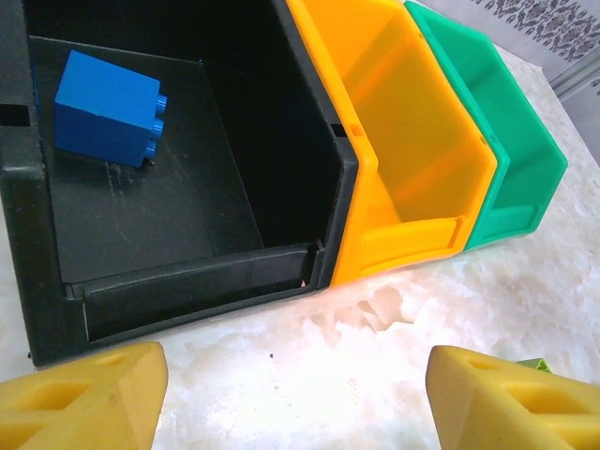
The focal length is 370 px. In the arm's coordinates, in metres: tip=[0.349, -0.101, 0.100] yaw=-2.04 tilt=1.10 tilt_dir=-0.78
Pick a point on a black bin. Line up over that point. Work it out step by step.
Black bin: pixel (230, 224)
Where the gripper would land: (192, 400)
Offset right in the picture ≈ 0.005 m
Offset up in the picture ≈ 0.087 m
Picture right, in the arm's axes = (cos(yaw), sin(yaw)) = (cos(-2.04), sin(-2.04)) = (-0.452, -0.892)
Picture up, in the arm's axes = (-sin(yaw), cos(yaw)) = (0.892, -0.452)
Move = offset right · picture right + offset up · picture up = 0.005 · (-0.452, -0.892) + 0.087 · (0.892, -0.452) = (0.075, -0.044) m
New position = tip + move = (0.349, -0.101) + (0.075, -0.044) = (0.424, -0.145) m
Length of the move = √(0.075² + (-0.044)²) = 0.087 m
Lined up already (within 0.02 m)? 0.087 ≥ 0.02, so no
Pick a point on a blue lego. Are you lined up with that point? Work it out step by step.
Blue lego: pixel (109, 107)
Where the gripper would land: (192, 400)
Offset right in the picture ≈ -0.065 m
Offset up in the picture ≈ 0.107 m
Picture right, in the arm's axes = (cos(yaw), sin(yaw)) = (cos(-2.04), sin(-2.04)) = (-0.452, -0.892)
Picture up, in the arm's axes = (-sin(yaw), cos(yaw)) = (0.892, -0.452)
Move = offset right · picture right + offset up · picture up = -0.065 · (-0.452, -0.892) + 0.107 · (0.892, -0.452) = (0.125, 0.010) m
New position = tip + move = (0.349, -0.101) + (0.125, 0.010) = (0.474, -0.091) m
Length of the move = √(0.125² + 0.010²) = 0.125 m
Lined up (within 0.02 m)? 0.125 ≥ 0.02, so no
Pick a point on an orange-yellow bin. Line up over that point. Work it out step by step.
Orange-yellow bin: pixel (426, 158)
Where the gripper would land: (192, 400)
Offset right in the picture ≈ 0.124 m
Offset up in the picture ≈ 0.156 m
Picture right, in the arm's axes = (cos(yaw), sin(yaw)) = (cos(-2.04), sin(-2.04)) = (-0.452, -0.892)
Picture up, in the arm's axes = (-sin(yaw), cos(yaw)) = (0.892, -0.452)
Move = offset right · picture right + offset up · picture up = 0.124 · (-0.452, -0.892) + 0.156 · (0.892, -0.452) = (0.083, -0.181) m
New position = tip + move = (0.349, -0.101) + (0.083, -0.181) = (0.432, -0.282) m
Length of the move = √(0.083² + (-0.181)²) = 0.199 m
Lined up already (within 0.02 m)? 0.199 ≥ 0.02, so no
